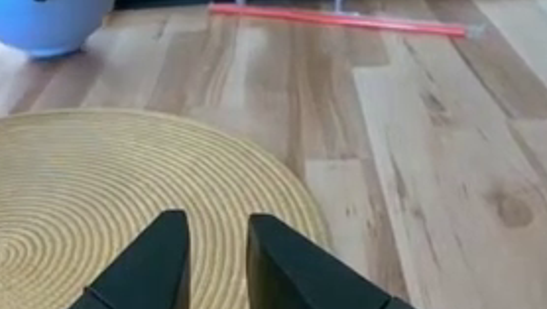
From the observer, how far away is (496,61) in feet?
1.876

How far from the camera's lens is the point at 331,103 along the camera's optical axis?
20.40 inches

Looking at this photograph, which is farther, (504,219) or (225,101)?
(225,101)

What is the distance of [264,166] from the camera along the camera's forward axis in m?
0.436

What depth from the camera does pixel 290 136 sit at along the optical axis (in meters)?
0.472

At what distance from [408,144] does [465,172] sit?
46 mm

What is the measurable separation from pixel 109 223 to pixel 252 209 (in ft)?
0.291

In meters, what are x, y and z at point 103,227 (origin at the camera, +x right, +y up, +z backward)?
(-0.105, -0.045, -0.383)

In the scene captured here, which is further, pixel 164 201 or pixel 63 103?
pixel 63 103

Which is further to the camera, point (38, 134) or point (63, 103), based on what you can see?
point (63, 103)

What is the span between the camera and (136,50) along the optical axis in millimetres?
643

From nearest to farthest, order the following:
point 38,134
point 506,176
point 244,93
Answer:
point 506,176
point 38,134
point 244,93

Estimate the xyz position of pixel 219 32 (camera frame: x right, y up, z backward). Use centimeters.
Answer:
(-6.0, 13.0, -67.7)

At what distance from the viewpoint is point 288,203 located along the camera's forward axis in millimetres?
399

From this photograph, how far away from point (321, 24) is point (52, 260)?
1.364 feet

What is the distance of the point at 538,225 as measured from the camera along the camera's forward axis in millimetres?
378

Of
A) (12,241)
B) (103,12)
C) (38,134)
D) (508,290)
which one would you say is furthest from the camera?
(103,12)

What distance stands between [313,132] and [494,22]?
27.6cm

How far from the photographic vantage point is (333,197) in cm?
40.4

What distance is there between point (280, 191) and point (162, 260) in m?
0.327

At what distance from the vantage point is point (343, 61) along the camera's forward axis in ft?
1.933

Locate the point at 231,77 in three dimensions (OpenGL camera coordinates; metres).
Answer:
(-0.040, 0.069, -0.570)

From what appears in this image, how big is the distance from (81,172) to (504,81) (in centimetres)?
33.8
